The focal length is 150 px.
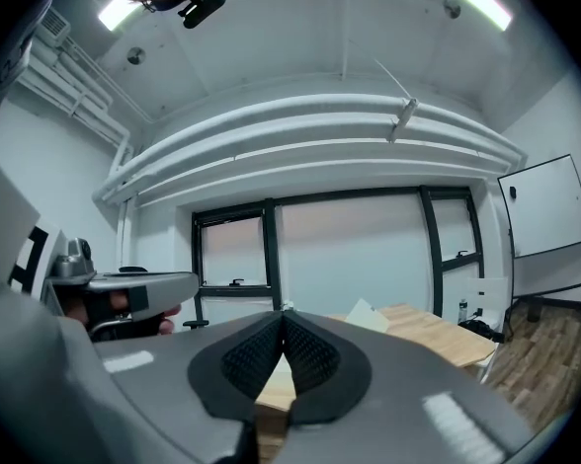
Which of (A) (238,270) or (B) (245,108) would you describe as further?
(A) (238,270)

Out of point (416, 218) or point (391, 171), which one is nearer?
point (391, 171)

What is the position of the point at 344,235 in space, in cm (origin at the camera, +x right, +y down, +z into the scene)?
(50.6, 3.1, 135.4)

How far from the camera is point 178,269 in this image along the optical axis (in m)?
1.183

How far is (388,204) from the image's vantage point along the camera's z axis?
1.342 m

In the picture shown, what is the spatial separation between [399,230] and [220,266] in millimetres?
1851

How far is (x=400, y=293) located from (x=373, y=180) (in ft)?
3.611

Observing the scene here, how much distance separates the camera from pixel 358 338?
0.210ft

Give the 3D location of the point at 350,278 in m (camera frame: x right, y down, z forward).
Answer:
(0.554, 0.430, 1.285)

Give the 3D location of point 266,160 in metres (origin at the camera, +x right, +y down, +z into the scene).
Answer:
(-0.196, -0.593, 1.153)

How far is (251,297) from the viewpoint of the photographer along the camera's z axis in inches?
52.06

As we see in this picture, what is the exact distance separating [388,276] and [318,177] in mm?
1117

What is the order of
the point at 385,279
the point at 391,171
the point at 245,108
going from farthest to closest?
the point at 385,279 > the point at 391,171 > the point at 245,108

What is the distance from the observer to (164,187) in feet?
3.986

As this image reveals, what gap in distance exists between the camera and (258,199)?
1414 millimetres

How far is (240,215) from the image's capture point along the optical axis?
1.431 metres

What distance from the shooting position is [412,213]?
1294mm

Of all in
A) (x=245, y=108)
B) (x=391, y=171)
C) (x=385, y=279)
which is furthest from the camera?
(x=385, y=279)

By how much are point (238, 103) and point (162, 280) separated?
1708 millimetres

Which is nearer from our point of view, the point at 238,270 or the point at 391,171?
the point at 391,171

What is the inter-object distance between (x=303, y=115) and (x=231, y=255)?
1.337 meters

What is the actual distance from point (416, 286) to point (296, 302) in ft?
3.979

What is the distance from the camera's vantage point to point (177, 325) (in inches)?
40.34
